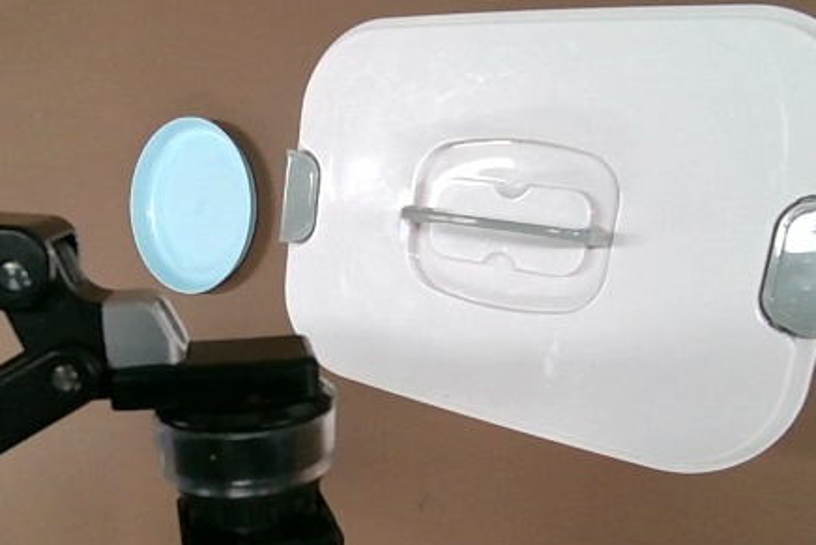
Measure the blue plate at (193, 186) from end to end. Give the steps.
Physical size ≈ 18.3 cm
Endpoints: (192, 117), (192, 293)
Size in pixels = 293 - 117 = 176 px
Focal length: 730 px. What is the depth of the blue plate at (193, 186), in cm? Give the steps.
Distance = focal length * physical size / size in pixels = 730 * 18.3 / 176 = 75.9 cm
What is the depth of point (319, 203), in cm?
49.6
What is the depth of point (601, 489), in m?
0.560
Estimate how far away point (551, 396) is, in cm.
41.8
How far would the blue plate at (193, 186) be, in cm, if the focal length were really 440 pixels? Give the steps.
Distance = focal length * physical size / size in pixels = 440 * 18.3 / 176 = 45.8 cm
